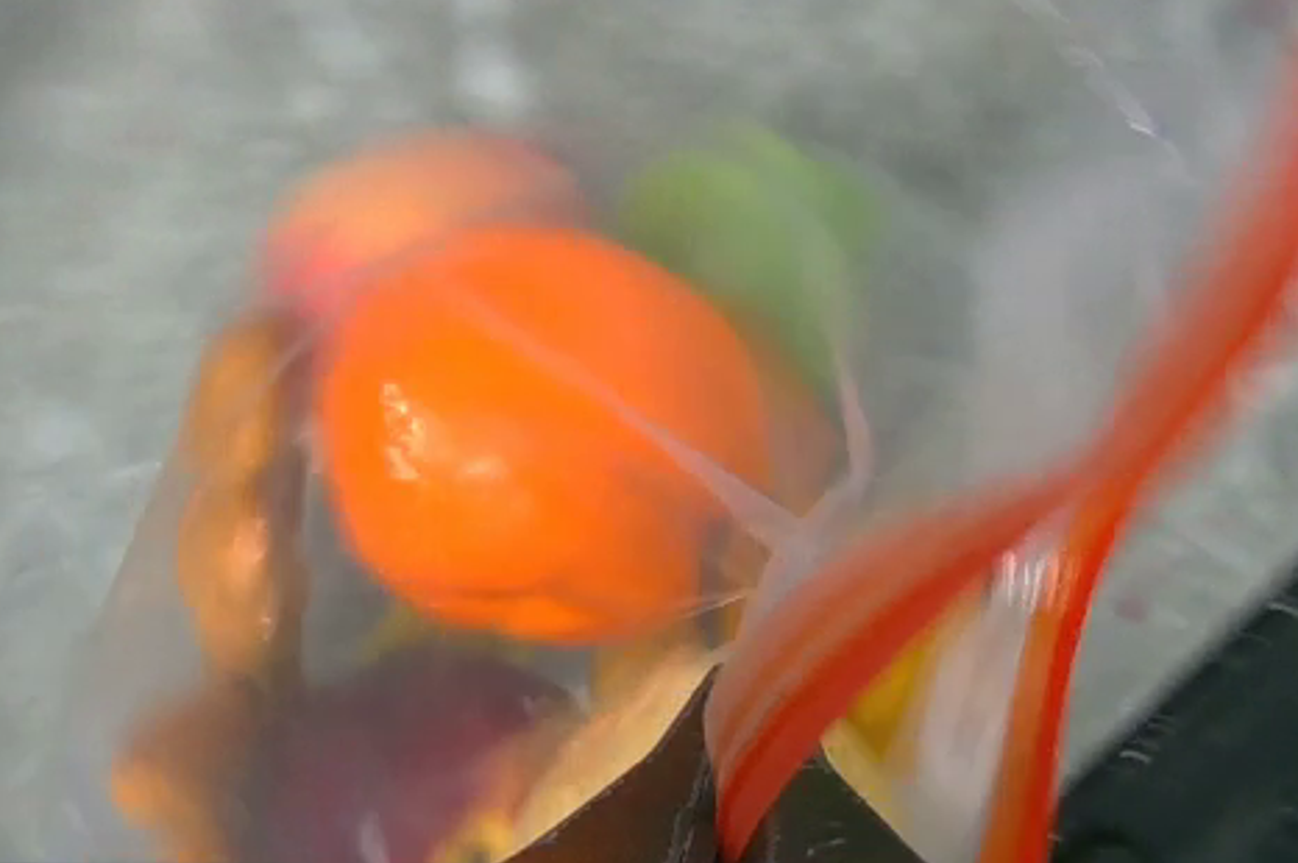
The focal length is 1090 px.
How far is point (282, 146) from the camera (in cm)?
28.0
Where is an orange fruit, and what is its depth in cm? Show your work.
Pixel: (402, 193)
Edge pixels: (260, 269), (545, 156)
Size in the image = sqrt((545 - 260)^2 + (269 - 156)^2) = 307 px
Actual size ≈ 8.2 cm
Distance from the camera = focal length * actual size / size in the image = 1090 * 8.2 / 307 = 29.1 cm
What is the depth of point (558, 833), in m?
0.089
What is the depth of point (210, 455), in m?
0.297
